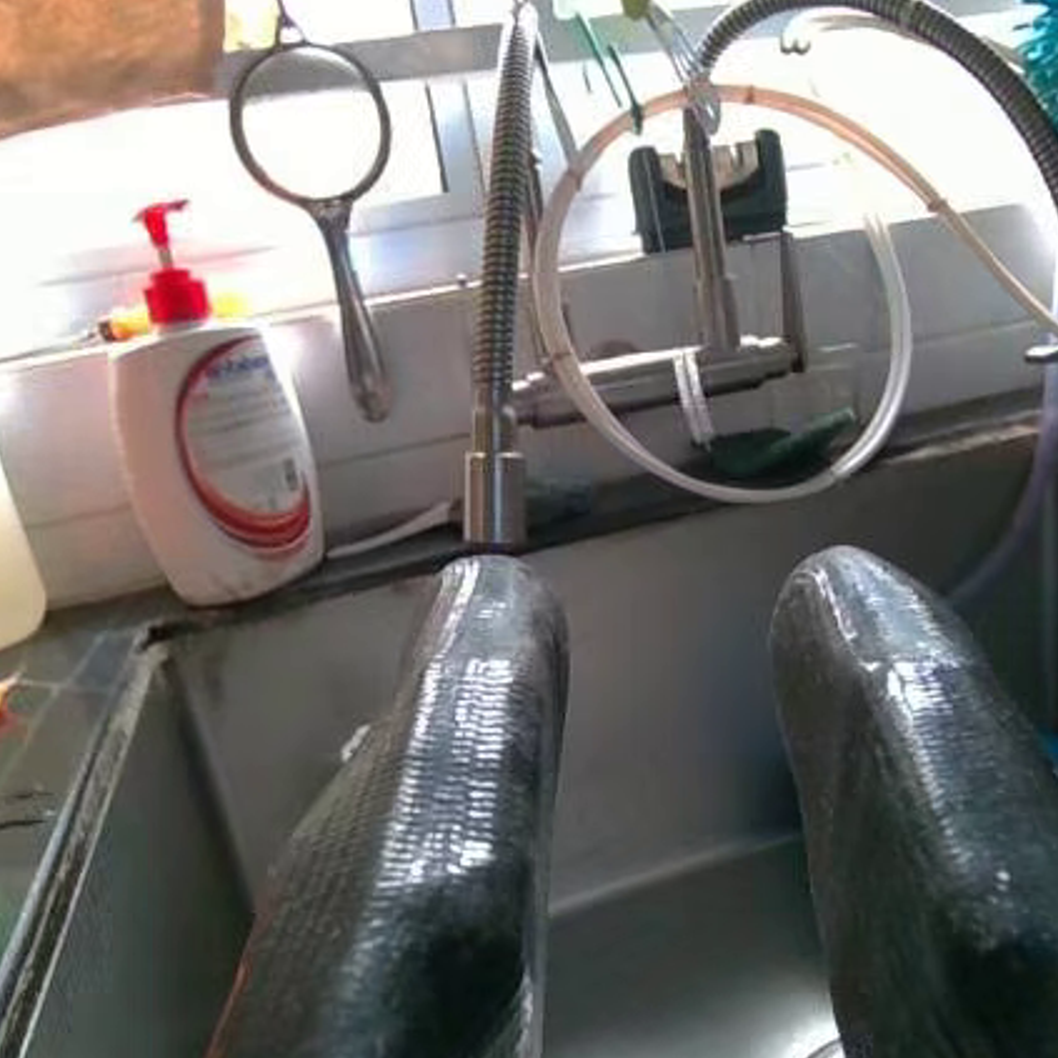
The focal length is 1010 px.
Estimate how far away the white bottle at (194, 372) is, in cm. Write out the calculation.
True span ≈ 18.8 cm
Endpoints: (153, 206), (251, 597)
Span in pixels = √((251 - 153)² + (597 - 206)²) = 403 px
Depth = focal length × true span / span in pixels = 1010 × 18.8 / 403 = 47.1 cm
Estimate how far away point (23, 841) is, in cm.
30.1
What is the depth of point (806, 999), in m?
0.484
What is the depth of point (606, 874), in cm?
57.0
